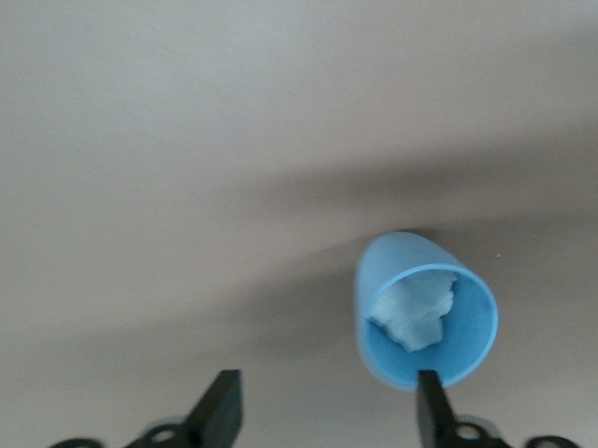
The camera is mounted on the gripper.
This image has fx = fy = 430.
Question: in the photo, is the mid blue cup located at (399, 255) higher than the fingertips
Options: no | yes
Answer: yes

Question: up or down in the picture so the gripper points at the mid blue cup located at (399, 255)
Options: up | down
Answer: up

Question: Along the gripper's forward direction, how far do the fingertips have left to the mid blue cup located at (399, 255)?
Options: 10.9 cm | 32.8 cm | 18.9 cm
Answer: 10.9 cm

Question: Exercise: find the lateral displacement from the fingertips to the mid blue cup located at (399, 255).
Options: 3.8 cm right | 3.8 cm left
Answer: 3.8 cm right

